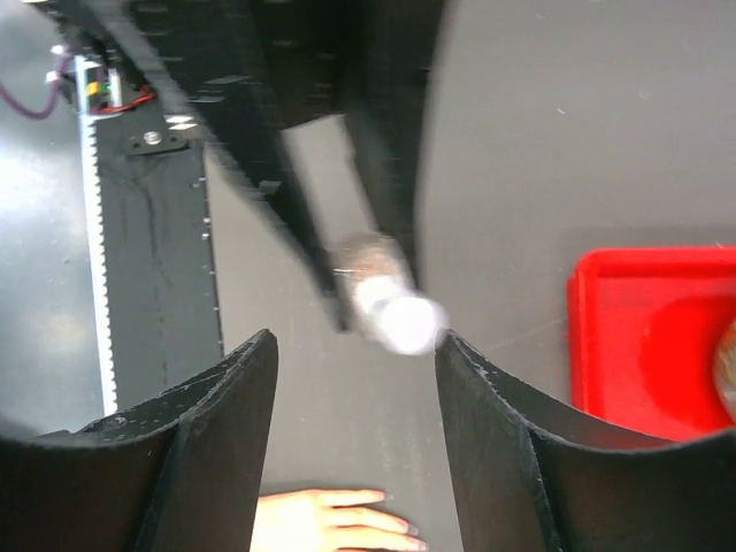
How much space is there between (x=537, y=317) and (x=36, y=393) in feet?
1.71

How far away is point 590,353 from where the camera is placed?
370mm

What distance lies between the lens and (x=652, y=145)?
0.46 meters

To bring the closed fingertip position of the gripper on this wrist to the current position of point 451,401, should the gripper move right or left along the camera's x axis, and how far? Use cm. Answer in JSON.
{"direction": "right", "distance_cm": 2.7}

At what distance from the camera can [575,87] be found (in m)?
0.46

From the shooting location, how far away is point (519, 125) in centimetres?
46.4

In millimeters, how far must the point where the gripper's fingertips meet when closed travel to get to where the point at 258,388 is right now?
40

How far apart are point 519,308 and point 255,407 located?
14.91 inches

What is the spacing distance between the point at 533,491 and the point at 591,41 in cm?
53.2

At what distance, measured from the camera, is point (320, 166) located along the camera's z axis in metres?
0.47

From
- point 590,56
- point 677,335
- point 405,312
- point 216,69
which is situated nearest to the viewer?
point 216,69

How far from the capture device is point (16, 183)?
1.576ft

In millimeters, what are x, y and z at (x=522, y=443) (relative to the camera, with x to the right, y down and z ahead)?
(24, 25, 70)

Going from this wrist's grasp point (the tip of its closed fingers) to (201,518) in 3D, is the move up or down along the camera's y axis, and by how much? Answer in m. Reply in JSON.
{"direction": "down", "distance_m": 0.022}

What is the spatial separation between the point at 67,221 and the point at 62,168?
58 millimetres

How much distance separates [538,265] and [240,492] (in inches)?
16.05

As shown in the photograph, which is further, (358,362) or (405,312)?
(358,362)

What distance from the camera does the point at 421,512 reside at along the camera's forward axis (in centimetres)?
44.0

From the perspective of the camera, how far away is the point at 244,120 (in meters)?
0.10

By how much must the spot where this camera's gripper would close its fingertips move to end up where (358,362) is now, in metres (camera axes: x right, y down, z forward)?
(-0.006, 0.063, 0.305)

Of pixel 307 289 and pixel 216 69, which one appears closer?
pixel 216 69

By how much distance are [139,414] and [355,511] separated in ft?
1.31

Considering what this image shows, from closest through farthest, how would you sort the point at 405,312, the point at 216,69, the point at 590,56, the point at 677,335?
1. the point at 216,69
2. the point at 405,312
3. the point at 677,335
4. the point at 590,56

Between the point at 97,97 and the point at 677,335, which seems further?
the point at 97,97

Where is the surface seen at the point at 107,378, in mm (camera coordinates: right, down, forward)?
(-268, 102, 460)

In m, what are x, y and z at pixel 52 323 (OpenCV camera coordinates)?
(-0.331, 0.046, 0.467)

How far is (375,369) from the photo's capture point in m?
0.45
